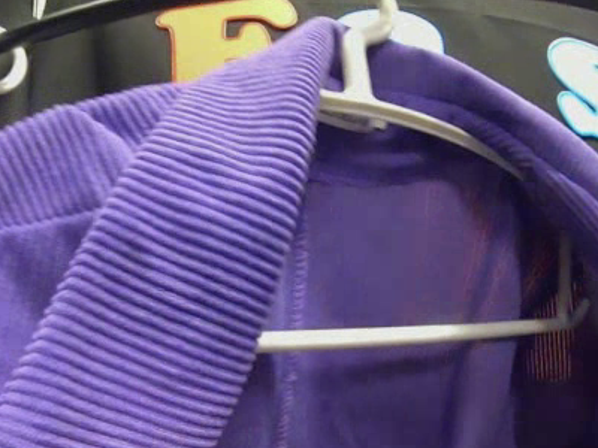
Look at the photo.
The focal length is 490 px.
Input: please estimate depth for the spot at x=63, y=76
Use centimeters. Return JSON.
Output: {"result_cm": 84}
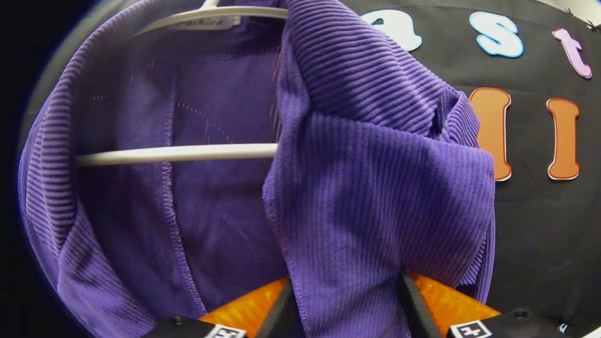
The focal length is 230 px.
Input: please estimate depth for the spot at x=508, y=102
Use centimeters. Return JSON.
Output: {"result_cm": 42}
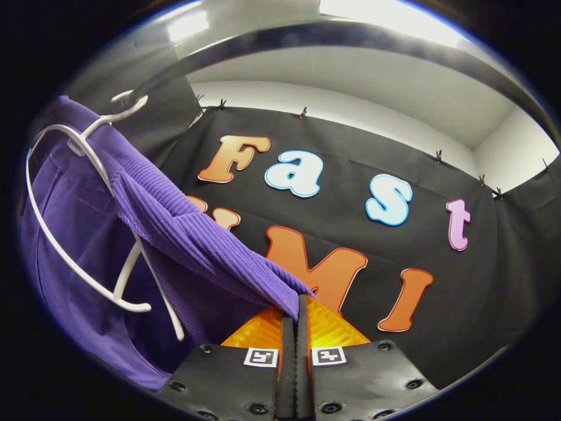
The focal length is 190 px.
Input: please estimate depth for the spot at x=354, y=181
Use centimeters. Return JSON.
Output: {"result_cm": 73}
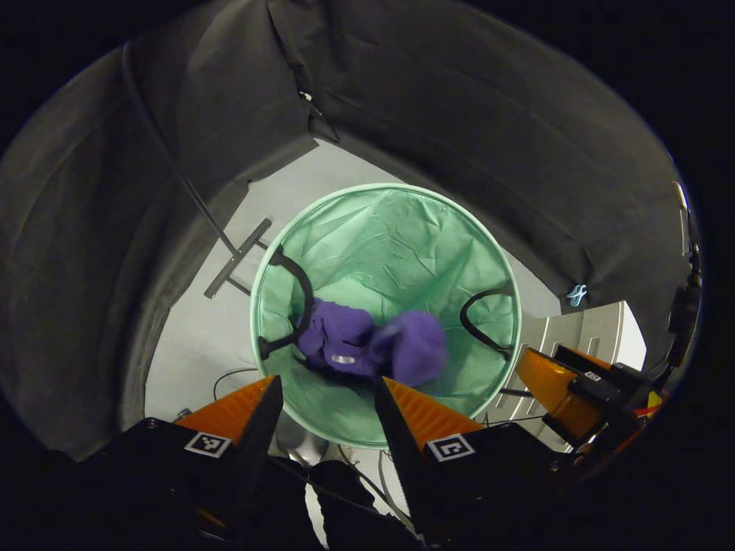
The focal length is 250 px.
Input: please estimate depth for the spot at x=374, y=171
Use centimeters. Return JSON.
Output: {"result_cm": 92}
